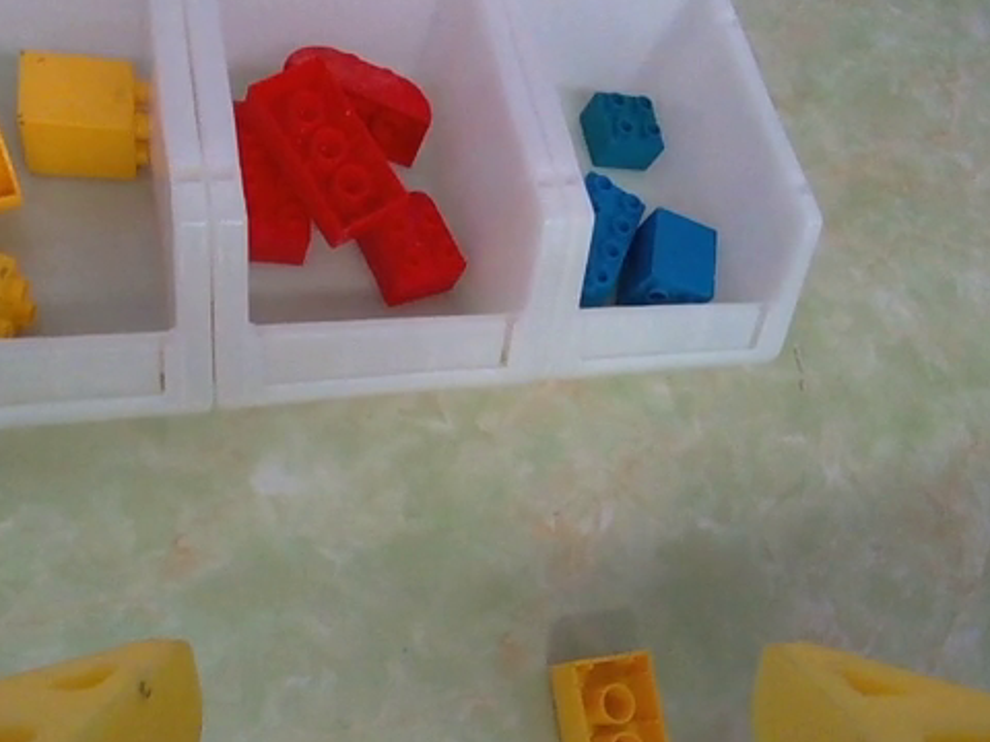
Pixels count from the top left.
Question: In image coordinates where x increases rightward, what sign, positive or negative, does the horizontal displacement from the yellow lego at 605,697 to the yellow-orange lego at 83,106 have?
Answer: negative

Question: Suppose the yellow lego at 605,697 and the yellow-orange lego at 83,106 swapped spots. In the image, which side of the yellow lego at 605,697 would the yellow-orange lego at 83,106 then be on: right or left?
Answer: right

